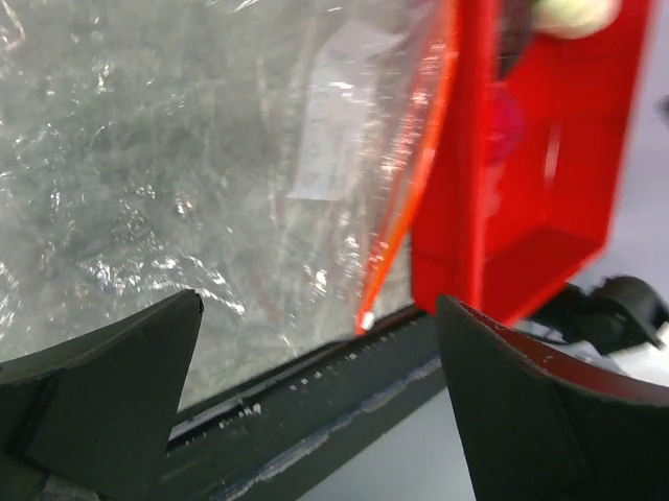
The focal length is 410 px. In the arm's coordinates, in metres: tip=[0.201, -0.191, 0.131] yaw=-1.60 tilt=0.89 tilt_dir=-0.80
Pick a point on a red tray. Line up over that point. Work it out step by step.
Red tray: pixel (505, 261)
Going straight down, the gripper lands at: (188, 235)
Offset right in the picture ≈ 0.340 m
Offset up in the picture ≈ -0.077 m
Picture right, in the arm's axes = (cos(yaw), sin(yaw)) = (cos(-1.60), sin(-1.60)) = (-0.029, -1.000)
Picture up, in the arm's axes = (-sin(yaw), cos(yaw)) = (1.000, -0.029)
Move = offset right × picture right + offset up × picture up = 0.340 × (-0.029, -1.000) + (-0.077) × (1.000, -0.029) = (-0.087, -0.338) m
New position = tip + move = (0.201, -0.191) + (-0.087, -0.338) = (0.114, -0.529) m
Distance to move = √((-0.087)² + (-0.338)²) = 0.349 m
Already lined up (within 0.02 m)? 0.349 ≥ 0.02, so no
